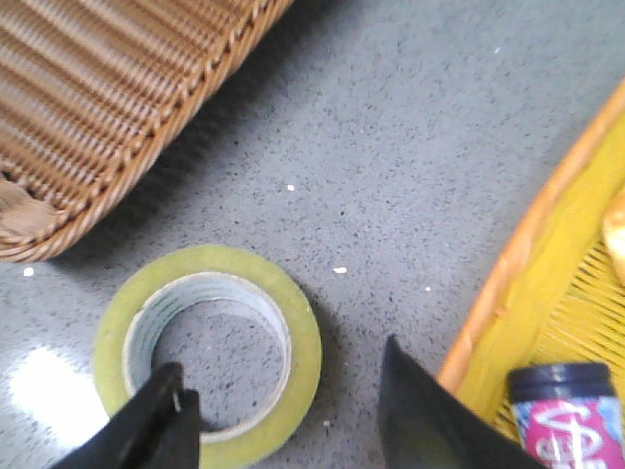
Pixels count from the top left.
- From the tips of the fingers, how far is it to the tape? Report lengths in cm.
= 16.3
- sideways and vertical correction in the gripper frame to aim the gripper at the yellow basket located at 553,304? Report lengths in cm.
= 14.7 right; 6.1 down
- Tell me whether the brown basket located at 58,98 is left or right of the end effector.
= left
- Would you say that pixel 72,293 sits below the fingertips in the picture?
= no
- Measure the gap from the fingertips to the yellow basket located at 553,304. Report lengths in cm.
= 23.4
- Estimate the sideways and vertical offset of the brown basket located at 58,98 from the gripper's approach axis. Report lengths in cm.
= 14.2 left; 4.1 up
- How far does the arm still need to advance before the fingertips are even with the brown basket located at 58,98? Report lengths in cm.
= 25.4
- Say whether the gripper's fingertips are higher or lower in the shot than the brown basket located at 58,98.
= lower
